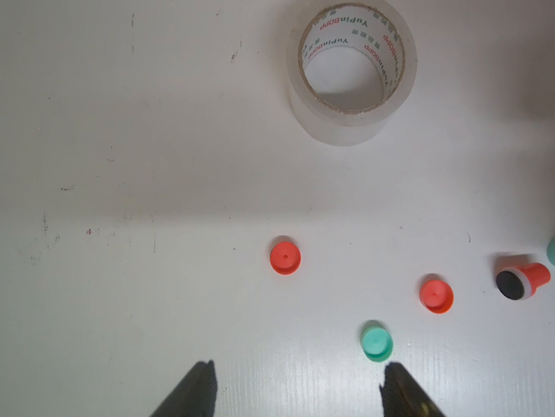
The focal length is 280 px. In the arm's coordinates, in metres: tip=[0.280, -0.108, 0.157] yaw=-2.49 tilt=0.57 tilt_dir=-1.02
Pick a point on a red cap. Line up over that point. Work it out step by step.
Red cap: at (285, 255)
Spot straight below the gripper: (290, 299)
Offset right in the picture ≈ -0.004 m
Offset up in the picture ≈ 0.036 m
Picture right, in the arm's axes = (cos(yaw), sin(yaw)) = (cos(-2.49), sin(-2.49)) = (-0.795, -0.606)
Picture up, in the arm's axes = (-sin(yaw), cos(yaw)) = (0.606, -0.795)
Move = offset right · picture right + offset up · picture up = -0.004 · (-0.795, -0.606) + 0.036 · (0.606, -0.795) = (0.025, -0.026) m
Goal = tip + move = (0.280, -0.108) + (0.025, -0.026) = (0.305, -0.134) m
Distance to move = √(0.025² + (-0.026)²) = 0.036 m
Lined up before moving (within 0.02 m)? 0.036 ≥ 0.02, so no
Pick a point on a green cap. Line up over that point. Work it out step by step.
Green cap: at (376, 340)
Spot straight below the gripper: (290, 299)
Offset right in the picture ≈ 0.074 m
Offset up in the picture ≈ -0.032 m
Picture right, in the arm's axes = (cos(yaw), sin(yaw)) = (cos(-2.49), sin(-2.49)) = (-0.795, -0.606)
Picture up, in the arm's axes = (-sin(yaw), cos(yaw)) = (0.606, -0.795)
Move = offset right · picture right + offset up · picture up = 0.074 · (-0.795, -0.606) + (-0.032) · (0.606, -0.795) = (-0.078, -0.019) m
Goal = tip + move = (0.280, -0.108) + (-0.078, -0.019) = (0.202, -0.127) m
Distance to move = √((-0.078)² + (-0.019)²) = 0.080 m
Lined up before moving (within 0.02 m)? 0.080 ≥ 0.02, so no
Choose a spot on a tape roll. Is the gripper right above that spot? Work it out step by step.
Tape roll: at (349, 18)
Spot straight below the gripper: (290, 299)
Offset right in the picture ≈ 0.047 m
Offset up in the picture ≈ 0.211 m
Picture right, in the arm's axes = (cos(yaw), sin(yaw)) = (cos(-2.49), sin(-2.49)) = (-0.795, -0.606)
Picture up, in the arm's axes = (-sin(yaw), cos(yaw)) = (0.606, -0.795)
Move = offset right · picture right + offset up · picture up = 0.047 · (-0.795, -0.606) + 0.211 · (0.606, -0.795) = (0.091, -0.196) m
Goal = tip + move = (0.280, -0.108) + (0.091, -0.196) = (0.371, -0.304) m
Distance to move = √(0.091² + (-0.196)²) = 0.216 m
Lined up (within 0.02 m)? 0.216 ≥ 0.02, so no
